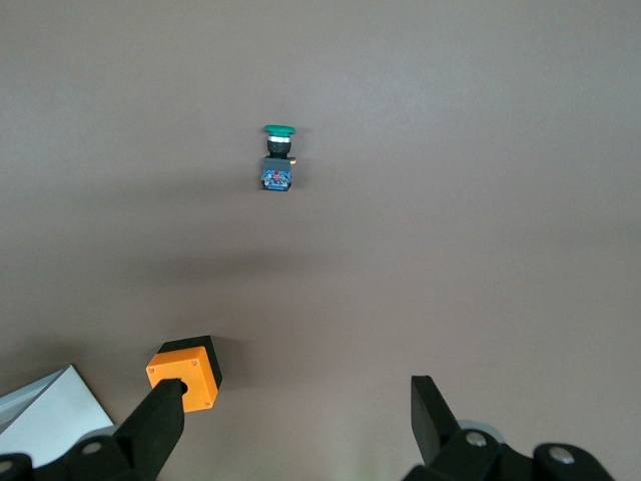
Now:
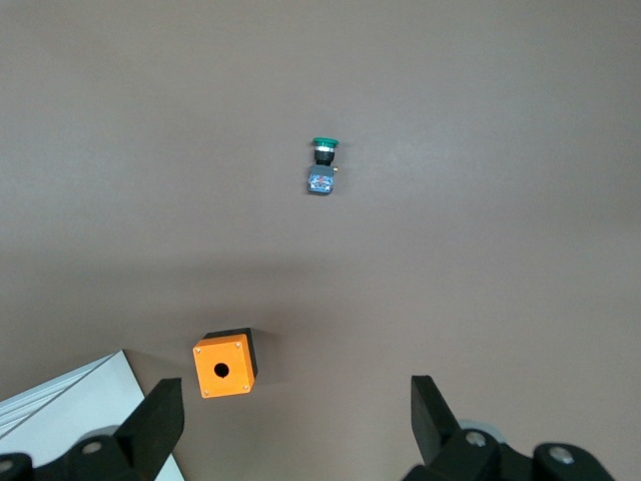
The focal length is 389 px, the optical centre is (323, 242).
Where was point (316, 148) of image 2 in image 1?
[269, 138]
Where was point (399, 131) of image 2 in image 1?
[367, 112]
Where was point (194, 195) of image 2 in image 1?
[131, 195]
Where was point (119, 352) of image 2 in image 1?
[69, 367]
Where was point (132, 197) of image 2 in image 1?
[57, 200]
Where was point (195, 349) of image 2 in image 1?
[149, 367]
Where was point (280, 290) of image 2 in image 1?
[240, 295]
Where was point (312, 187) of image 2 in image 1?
[267, 185]
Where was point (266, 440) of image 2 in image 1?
[237, 442]
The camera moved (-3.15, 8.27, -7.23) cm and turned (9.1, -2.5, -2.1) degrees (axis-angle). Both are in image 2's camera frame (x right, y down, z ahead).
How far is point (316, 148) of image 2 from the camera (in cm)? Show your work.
Match in image 1: (269, 138)
Lens distortion: small
With the camera's turn undone = (269, 138) rotated by (-9.1, 2.5, 2.1) degrees = (290, 201)
Shift in y = 201 - 148 = 53 px
Pixels from centre = 201 - 242 = -41 px
Depth = (focal length × move down - pixels from centre × move ahead) / shift = (389 × 8.27 - (-41) × (-7.23)) / 53 = (3217.03 - 296.43) / 53 = 2920.6 / 53 = 55.1 cm
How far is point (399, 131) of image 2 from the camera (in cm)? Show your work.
Match in image 1: (367, 112)
Lens distortion: small
With the camera's turn undone = (367, 112) rotated by (-9.1, 2.5, 2.1) degrees = (386, 179)
Shift in y = 179 - 131 = 48 px
Pixels from centre = 179 - 242 = -63 px
Depth = (focal length × move down - pixels from centre × move ahead) / shift = (389 × 8.27 - (-63) × (-7.23)) / 48 = (3217.03 - 455.49) / 48 = 2761.54 / 48 = 57.5 cm
